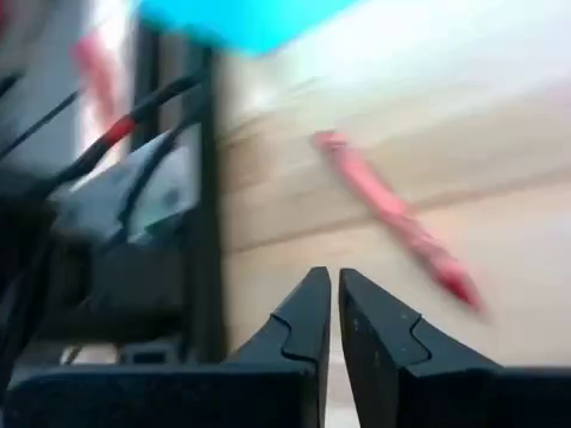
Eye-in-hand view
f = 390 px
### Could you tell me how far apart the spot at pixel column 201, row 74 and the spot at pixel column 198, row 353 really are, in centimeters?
I get 15.1 centimeters.

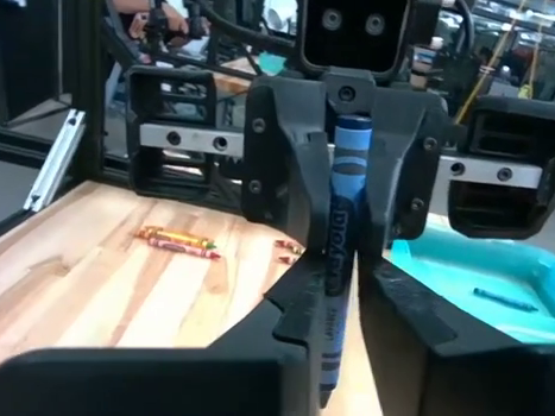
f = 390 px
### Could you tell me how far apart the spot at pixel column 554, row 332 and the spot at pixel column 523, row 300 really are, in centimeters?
I get 14.1 centimeters.

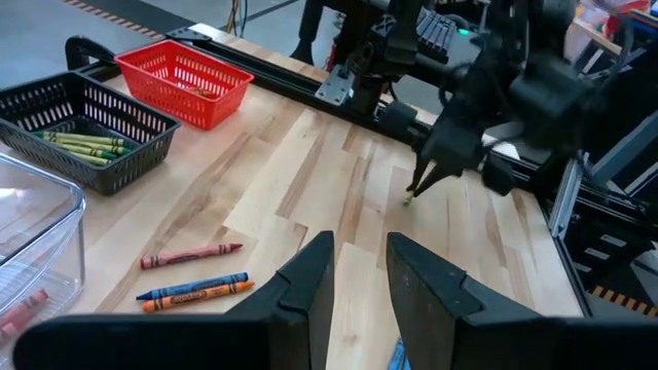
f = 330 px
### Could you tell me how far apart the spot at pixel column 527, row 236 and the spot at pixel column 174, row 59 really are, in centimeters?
I get 61.7 centimeters.

